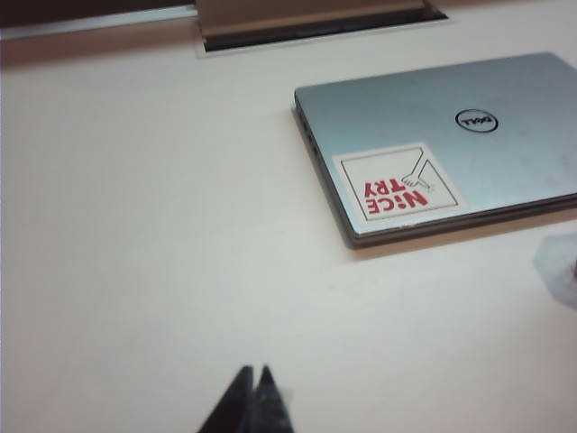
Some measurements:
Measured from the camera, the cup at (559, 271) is 31 centimetres away.
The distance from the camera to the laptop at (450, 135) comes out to 39 centimetres.
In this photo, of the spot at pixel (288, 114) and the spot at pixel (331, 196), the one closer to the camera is the spot at pixel (331, 196).
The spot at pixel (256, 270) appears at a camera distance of 31 centimetres.
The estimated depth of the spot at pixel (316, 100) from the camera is 44 centimetres.
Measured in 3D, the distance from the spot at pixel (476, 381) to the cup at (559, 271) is 12 centimetres.
